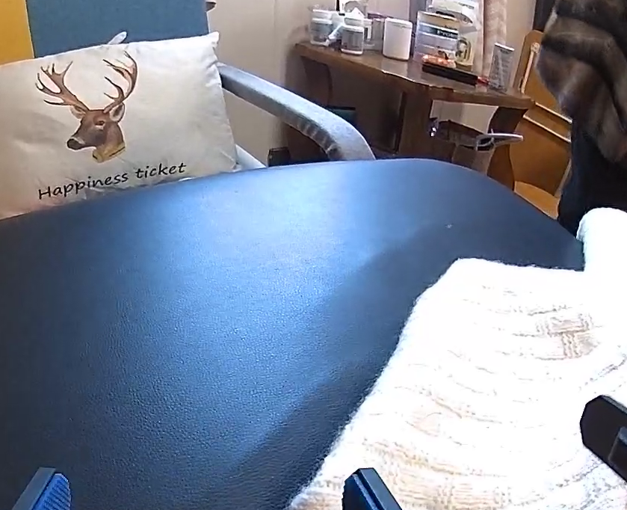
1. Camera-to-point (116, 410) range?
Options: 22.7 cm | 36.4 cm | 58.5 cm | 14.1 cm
22.7 cm
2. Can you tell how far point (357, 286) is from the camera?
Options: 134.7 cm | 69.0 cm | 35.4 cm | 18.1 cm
35.4 cm
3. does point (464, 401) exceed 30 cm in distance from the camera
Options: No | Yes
No
